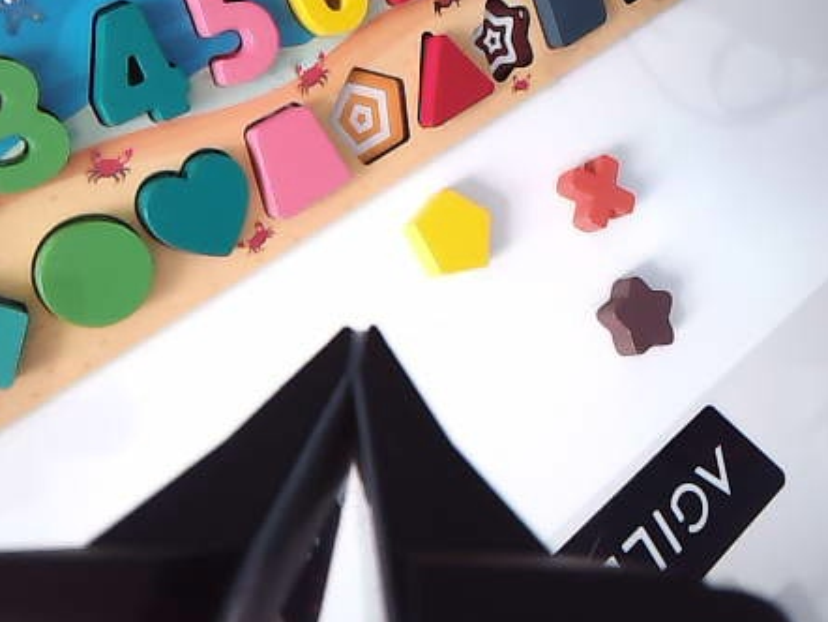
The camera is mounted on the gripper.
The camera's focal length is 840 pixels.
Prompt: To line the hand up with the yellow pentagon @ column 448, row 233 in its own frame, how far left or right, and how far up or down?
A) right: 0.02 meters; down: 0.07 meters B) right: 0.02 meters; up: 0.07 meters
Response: A

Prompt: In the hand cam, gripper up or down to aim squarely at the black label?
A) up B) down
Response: B

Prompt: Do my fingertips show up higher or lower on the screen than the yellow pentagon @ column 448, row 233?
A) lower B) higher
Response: A

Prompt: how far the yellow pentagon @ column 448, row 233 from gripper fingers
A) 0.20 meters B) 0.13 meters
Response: A

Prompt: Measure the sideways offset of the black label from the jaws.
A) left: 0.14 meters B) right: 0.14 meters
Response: B

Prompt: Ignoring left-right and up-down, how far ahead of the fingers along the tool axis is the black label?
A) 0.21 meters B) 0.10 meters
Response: A

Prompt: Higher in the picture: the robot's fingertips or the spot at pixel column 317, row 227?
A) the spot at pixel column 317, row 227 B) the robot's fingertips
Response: A

